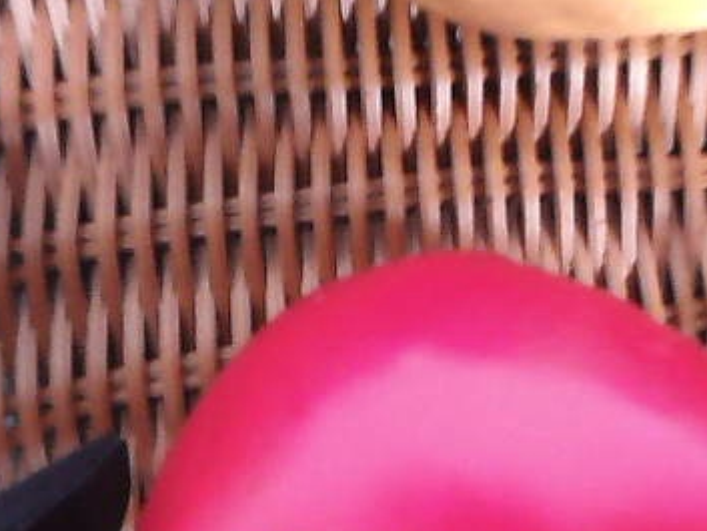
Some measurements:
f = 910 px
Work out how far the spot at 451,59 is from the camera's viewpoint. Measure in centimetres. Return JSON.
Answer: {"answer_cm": 14.2}
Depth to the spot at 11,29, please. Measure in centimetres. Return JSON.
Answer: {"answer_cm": 14.4}
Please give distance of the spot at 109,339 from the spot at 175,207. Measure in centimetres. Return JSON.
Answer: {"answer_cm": 2.3}
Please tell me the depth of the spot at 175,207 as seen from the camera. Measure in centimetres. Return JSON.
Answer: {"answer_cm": 14.4}
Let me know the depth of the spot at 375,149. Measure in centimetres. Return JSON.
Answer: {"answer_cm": 14.4}
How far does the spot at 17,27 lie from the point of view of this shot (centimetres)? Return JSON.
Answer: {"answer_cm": 14.4}
